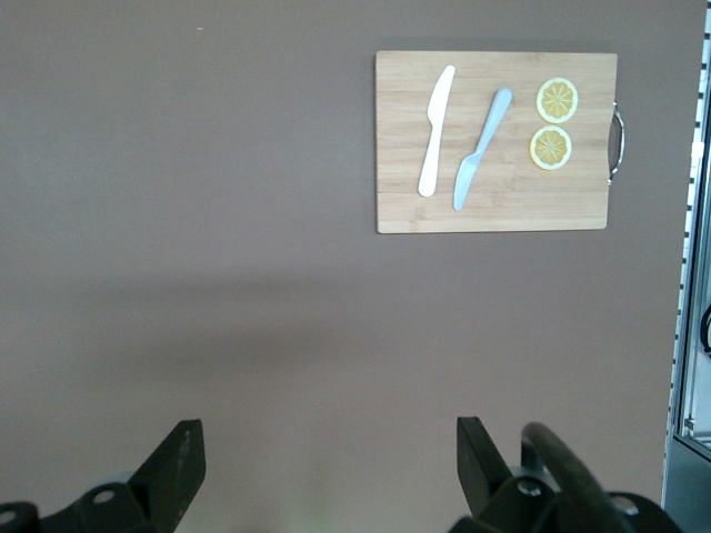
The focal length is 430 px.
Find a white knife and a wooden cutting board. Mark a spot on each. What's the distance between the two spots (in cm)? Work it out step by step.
White knife: at (440, 94), depth ≈ 56.5 cm
Wooden cutting board: at (514, 194), depth ≈ 59.1 cm
Gap in the image plane ≈ 16.7 cm
Depth gap = 59.1 - 56.5 = 2.6 cm
Straight-line distance = sqrt(gap in the image plane^2 + depth gap^2) = sqrt(16.7^2 + 2.6^2) = 16.9 cm
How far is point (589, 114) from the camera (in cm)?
58.3
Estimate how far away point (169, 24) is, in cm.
54.6
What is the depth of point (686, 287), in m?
0.650
